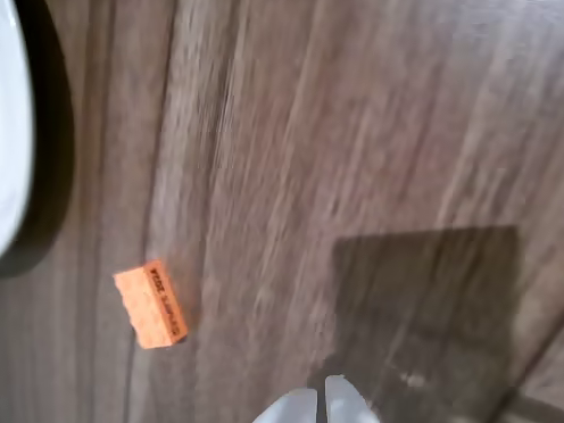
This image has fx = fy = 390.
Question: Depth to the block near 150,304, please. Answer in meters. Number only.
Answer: 0.160

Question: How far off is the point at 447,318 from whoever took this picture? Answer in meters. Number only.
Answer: 0.117

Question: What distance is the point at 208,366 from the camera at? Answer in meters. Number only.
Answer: 0.165

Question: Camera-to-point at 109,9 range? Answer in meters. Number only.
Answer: 0.159

